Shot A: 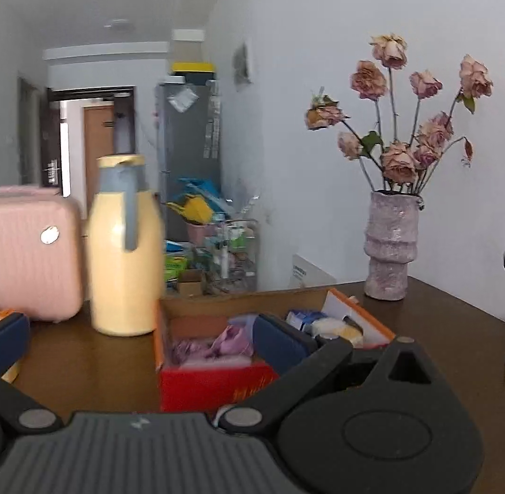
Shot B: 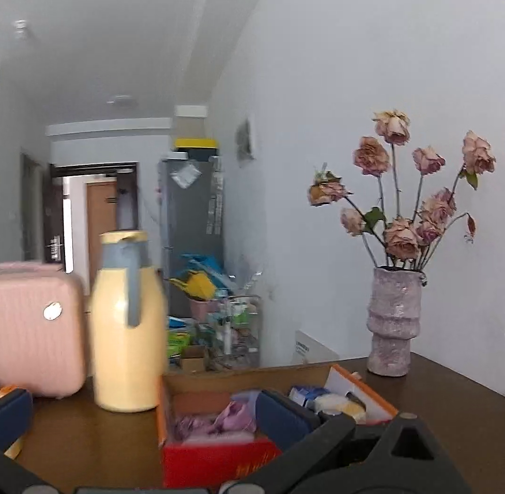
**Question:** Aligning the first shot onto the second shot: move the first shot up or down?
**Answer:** down

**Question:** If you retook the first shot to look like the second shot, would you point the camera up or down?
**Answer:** up

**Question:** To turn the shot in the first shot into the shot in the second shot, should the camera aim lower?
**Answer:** no

